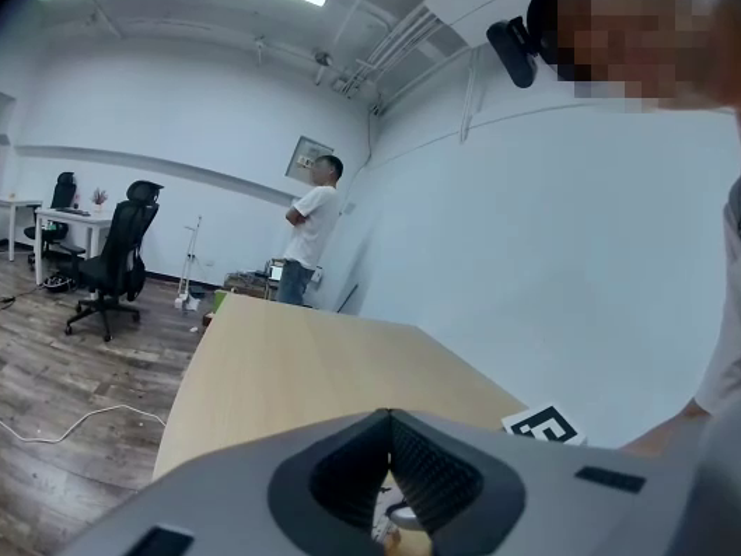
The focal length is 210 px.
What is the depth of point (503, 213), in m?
0.933
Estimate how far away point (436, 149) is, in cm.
142.0
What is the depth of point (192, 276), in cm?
216.3
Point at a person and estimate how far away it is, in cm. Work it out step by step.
Position in the image: (311, 226)
Endpoints: (287, 221), (328, 237)
Apparent size = √((328 − 287)² + (237 − 221)²) = 44 px
Real size ≈ 32.9 cm
Distance = focal length × real size / apparent size = 210 × 32.9 / 44 = 157.0 cm
